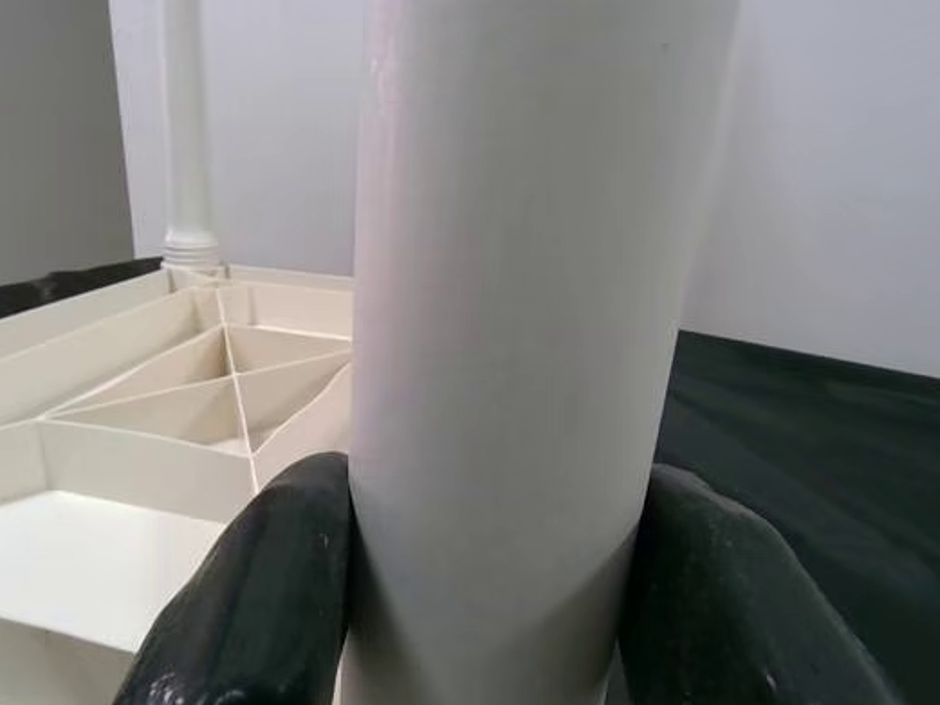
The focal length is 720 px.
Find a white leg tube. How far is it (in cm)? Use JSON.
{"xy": [538, 130], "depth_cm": 6.1}
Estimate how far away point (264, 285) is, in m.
0.524
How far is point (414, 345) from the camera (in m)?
0.069
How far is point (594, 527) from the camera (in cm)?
7.2
